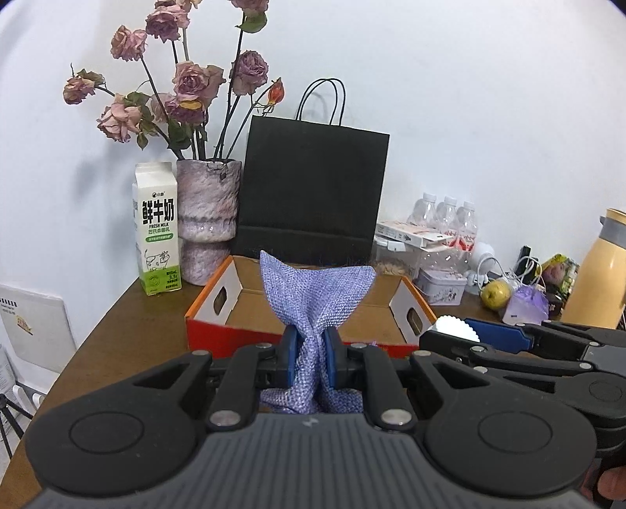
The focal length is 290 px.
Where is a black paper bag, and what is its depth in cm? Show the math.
Pixel: (313, 188)
Edges: (240, 182), (379, 205)
Size in pixels = sqrt((379 - 240)**2 + (205 - 182)**2) = 141 px
Real size ~ 25.3 cm
Distance = focal length * real size / size in pixels = 290 * 25.3 / 141 = 52.0 cm
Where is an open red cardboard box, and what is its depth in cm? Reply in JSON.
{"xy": [231, 334], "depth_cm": 31.3}
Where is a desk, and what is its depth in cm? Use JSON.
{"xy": [117, 336], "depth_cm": 35.0}
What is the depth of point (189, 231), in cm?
48.5
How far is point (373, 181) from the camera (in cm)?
50.4
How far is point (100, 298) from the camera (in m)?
0.64
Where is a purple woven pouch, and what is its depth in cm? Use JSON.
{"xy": [313, 305], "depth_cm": 16.5}
